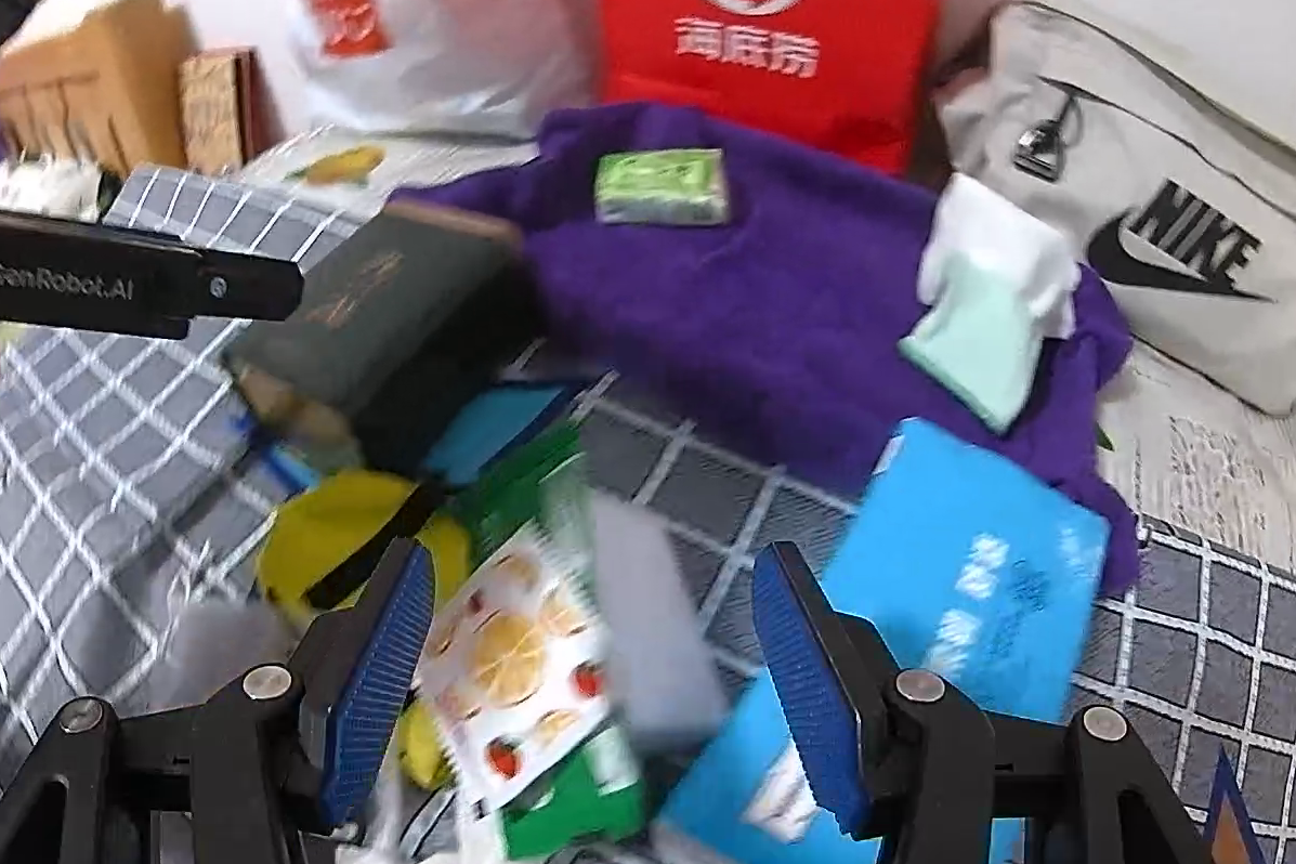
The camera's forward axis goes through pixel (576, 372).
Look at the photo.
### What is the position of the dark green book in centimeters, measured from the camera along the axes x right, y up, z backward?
(-8.0, 2.5, -24.7)

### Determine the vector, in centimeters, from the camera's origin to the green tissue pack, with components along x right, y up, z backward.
(4.0, 11.4, -37.5)

